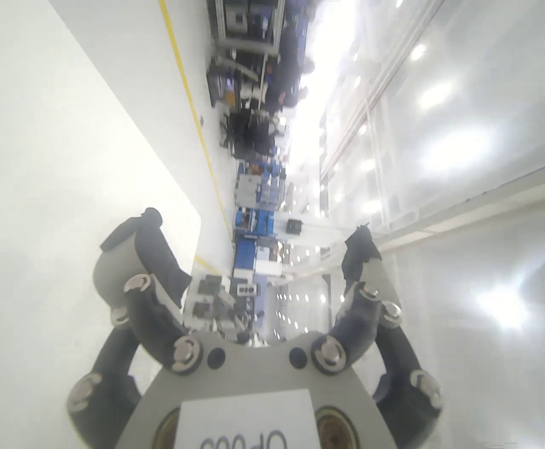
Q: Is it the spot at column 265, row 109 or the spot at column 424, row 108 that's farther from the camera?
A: The spot at column 424, row 108 is the farther one.
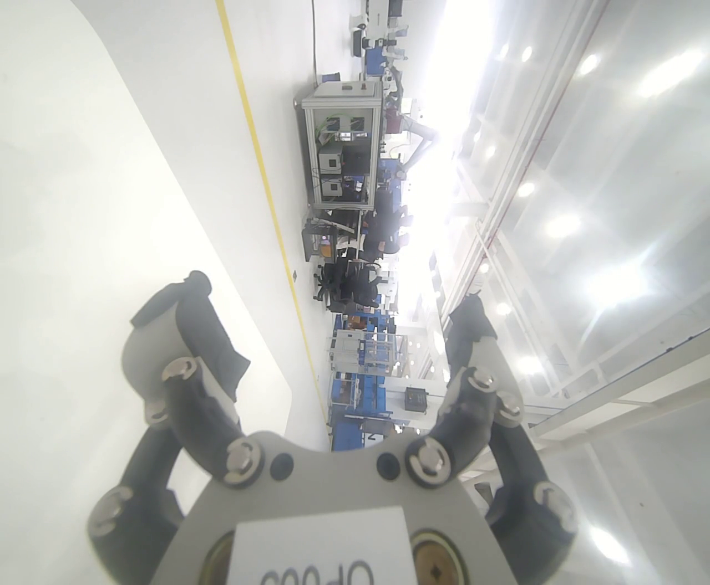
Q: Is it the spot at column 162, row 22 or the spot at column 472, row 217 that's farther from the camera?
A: The spot at column 472, row 217 is the farther one.
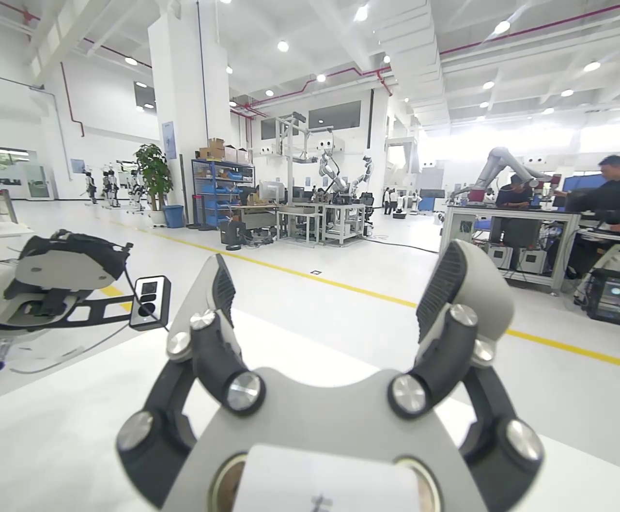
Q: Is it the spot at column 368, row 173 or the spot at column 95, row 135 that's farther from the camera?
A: The spot at column 95, row 135 is the farther one.
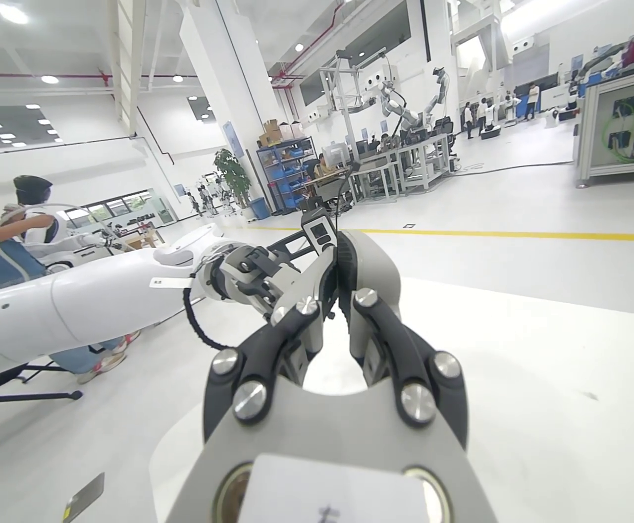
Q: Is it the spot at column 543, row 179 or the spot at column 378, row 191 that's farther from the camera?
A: The spot at column 378, row 191 is the farther one.
